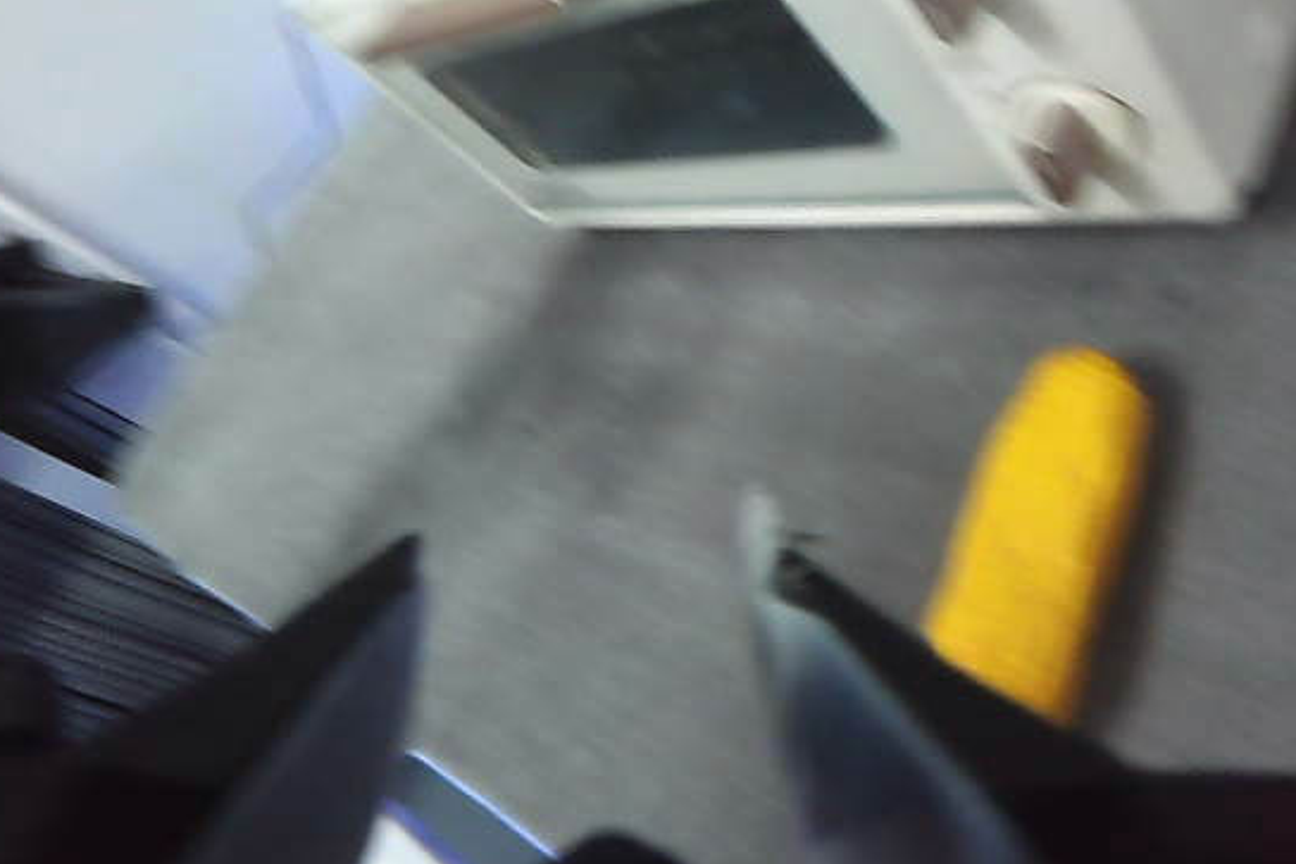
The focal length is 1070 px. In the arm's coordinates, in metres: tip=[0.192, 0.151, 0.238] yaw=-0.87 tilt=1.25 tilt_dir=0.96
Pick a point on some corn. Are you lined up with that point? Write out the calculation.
Corn: at (1056, 524)
Going straight down, the gripper lands: below the image
Gap right in the image ~ 0.021 m
Gap up in the image ~ 0.110 m
Image right, in the arm's axes = (cos(yaw), sin(yaw)) = (cos(-0.87), sin(-0.87)) = (0.645, -0.764)
Image up, in the arm's axes = (-sin(yaw), cos(yaw)) = (0.764, 0.645)
Move = gap right * image right + gap up * image up = 0.021 * (0.645, -0.764) + 0.110 * (0.764, 0.645) = (0.098, 0.055) m
Goal = tip + move = (0.192, 0.151) + (0.098, 0.055) = (0.290, 0.206) m
Length of the move = sqrt(0.098**2 + 0.055**2) = 0.112 m
Lined up (within 0.02 m)? 0.112 >= 0.02, so no
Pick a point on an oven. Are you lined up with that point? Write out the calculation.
Oven: at (770, 48)
Going straight down, the gripper lands: below the image
Gap right in the image ~ 0.008 m
Gap up in the image ~ 0.238 m
Image right, in the arm's axes = (cos(yaw), sin(yaw)) = (cos(-0.87), sin(-0.87)) = (0.645, -0.764)
Image up, in the arm's axes = (-sin(yaw), cos(yaw)) = (0.764, 0.645)
Move = gap right * image right + gap up * image up = 0.008 * (0.645, -0.764) + 0.238 * (0.764, 0.645) = (0.187, 0.147) m
Goal = tip + move = (0.192, 0.151) + (0.187, 0.147) = (0.379, 0.298) m
Length of the move = sqrt(0.187**2 + 0.147**2) = 0.238 m
Lined up (within 0.02 m)? 0.238 >= 0.02, so no
